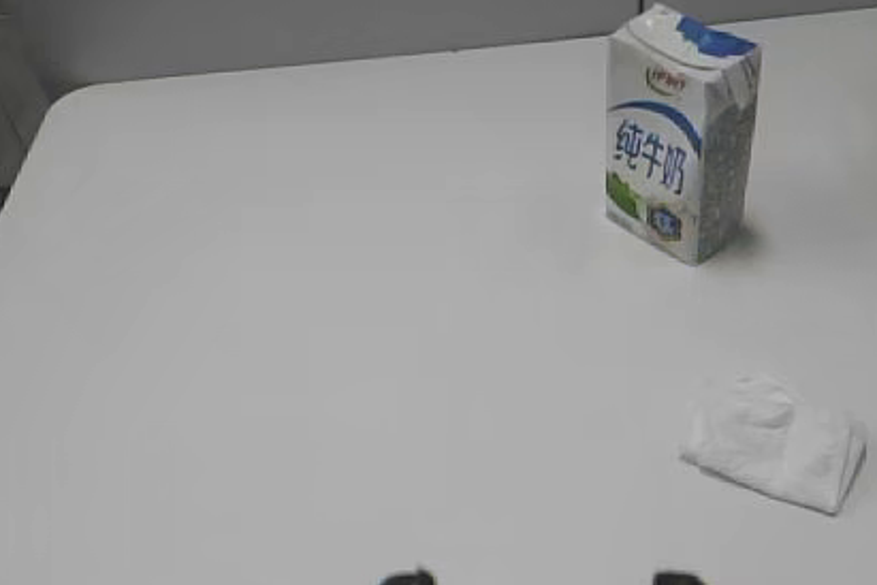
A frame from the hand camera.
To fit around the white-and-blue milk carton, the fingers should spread 6.7 cm.
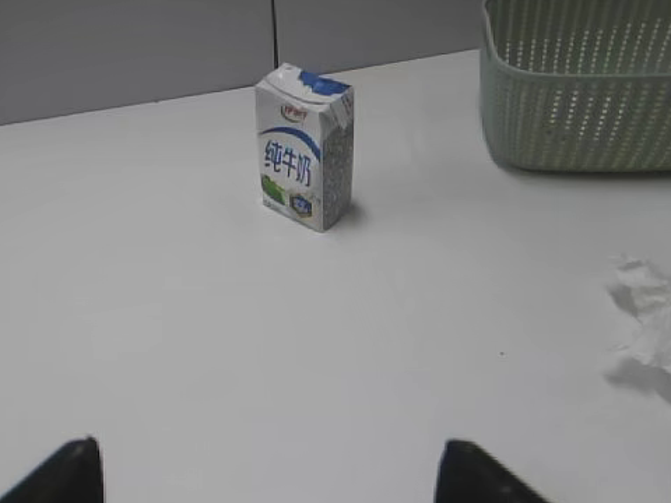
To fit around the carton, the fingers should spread 6.9 cm.
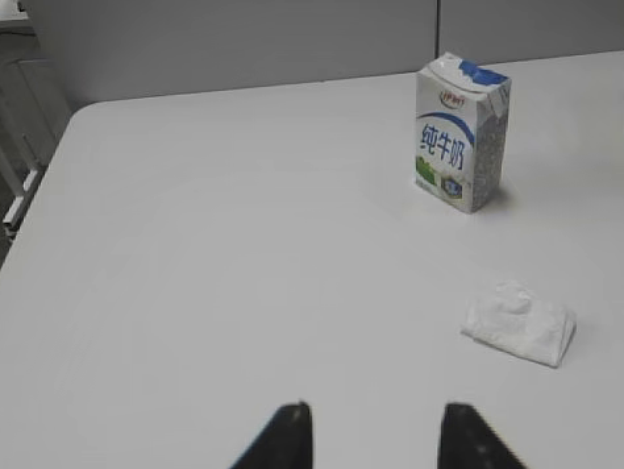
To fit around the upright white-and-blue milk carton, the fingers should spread 6.8 cm.
